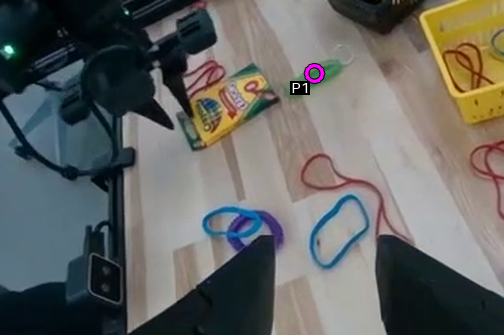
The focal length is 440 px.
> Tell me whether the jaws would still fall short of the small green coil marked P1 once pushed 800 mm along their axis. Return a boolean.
false
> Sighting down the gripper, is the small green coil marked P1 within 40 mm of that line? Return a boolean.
true
